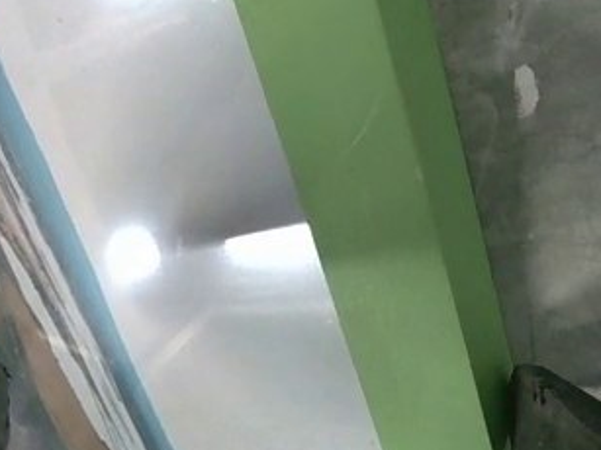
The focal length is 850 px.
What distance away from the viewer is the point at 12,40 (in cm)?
15.5

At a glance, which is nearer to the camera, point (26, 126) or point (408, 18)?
point (408, 18)

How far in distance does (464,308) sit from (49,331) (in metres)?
0.100

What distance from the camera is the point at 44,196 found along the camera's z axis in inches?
6.72

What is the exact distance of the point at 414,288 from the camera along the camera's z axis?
134 mm

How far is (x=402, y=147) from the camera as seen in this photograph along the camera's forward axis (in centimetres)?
12.4

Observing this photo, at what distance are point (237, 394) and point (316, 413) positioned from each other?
1.8 cm

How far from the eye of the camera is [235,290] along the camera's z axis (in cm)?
16.3

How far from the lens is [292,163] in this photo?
133 mm

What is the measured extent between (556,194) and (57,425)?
0.135m

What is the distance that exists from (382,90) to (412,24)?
0.036ft

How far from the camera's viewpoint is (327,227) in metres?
0.136

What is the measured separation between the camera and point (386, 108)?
0.400ft

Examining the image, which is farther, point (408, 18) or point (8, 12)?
point (8, 12)

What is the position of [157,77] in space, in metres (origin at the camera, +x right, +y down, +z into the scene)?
(-0.024, -0.025, 0.147)

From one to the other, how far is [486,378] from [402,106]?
0.050 meters

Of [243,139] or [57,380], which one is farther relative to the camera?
[57,380]

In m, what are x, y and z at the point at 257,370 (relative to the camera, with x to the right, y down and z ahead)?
(-0.009, 0.030, 0.171)

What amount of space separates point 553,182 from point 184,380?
0.089 metres

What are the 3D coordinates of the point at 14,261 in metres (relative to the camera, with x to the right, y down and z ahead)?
(-0.062, 0.008, 0.184)

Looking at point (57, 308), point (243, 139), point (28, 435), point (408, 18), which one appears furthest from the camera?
point (28, 435)

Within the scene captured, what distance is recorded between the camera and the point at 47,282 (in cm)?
18.2

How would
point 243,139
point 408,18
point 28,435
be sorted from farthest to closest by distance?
point 28,435, point 243,139, point 408,18
